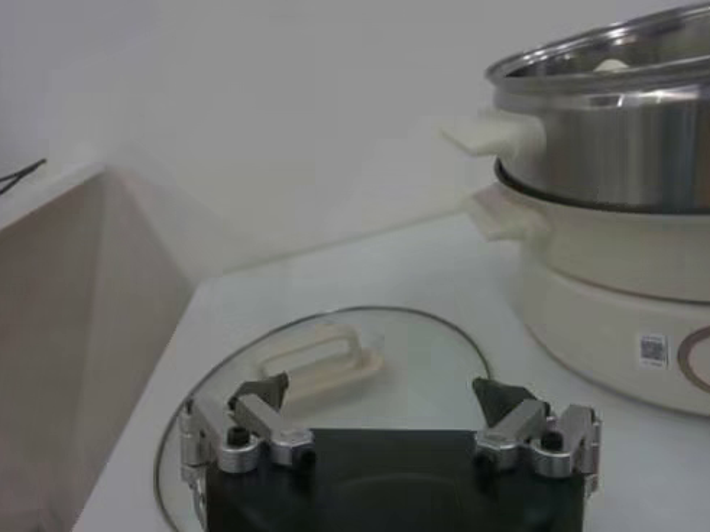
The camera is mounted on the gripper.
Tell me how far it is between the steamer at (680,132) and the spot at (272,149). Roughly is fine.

Straight line: 507 mm.

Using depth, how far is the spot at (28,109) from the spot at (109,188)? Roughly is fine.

132 mm or so.

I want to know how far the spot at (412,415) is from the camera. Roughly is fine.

The depth is 362 mm.

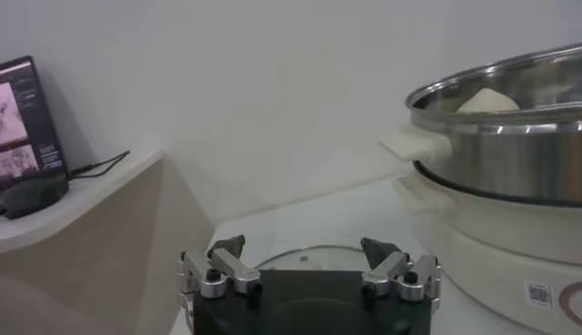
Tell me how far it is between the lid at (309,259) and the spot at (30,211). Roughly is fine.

Straight line: 414 mm.

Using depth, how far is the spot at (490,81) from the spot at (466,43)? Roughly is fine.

221 mm or so.

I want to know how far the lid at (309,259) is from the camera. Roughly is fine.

The depth is 476 mm.

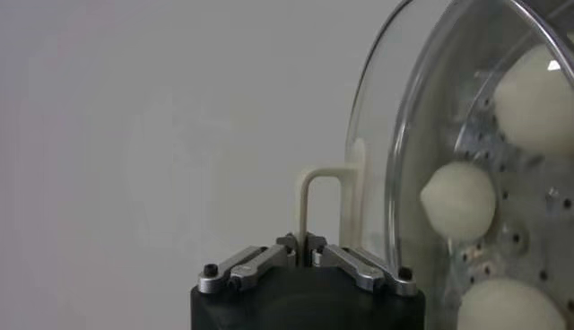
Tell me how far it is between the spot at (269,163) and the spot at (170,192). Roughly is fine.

Straight line: 179 mm.

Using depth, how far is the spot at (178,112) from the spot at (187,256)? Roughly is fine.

255 mm or so.

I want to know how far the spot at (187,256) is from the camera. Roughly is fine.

The depth is 531 mm.

